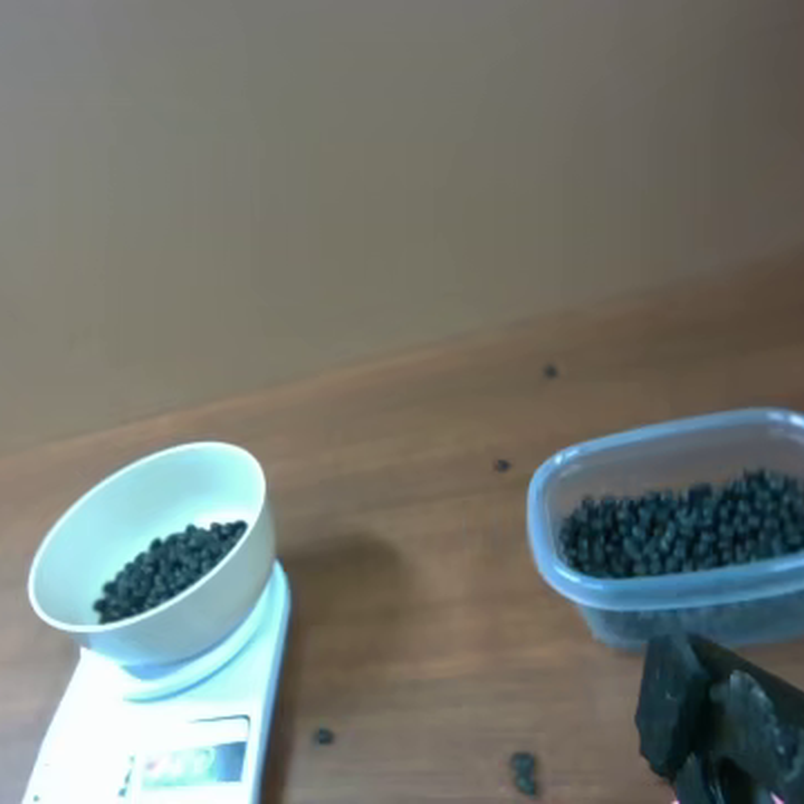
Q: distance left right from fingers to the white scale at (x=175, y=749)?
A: I'd say 8.1 cm to the left.
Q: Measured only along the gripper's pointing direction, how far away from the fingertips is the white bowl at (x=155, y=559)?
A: 34.2 cm.
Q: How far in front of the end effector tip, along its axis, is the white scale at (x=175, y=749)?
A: 22.6 cm from the fingertips.
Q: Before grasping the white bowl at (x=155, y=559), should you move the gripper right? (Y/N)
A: N.
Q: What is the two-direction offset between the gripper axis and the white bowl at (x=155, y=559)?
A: It's 11.2 cm to the left and 23.9 cm down in the gripper's frame.
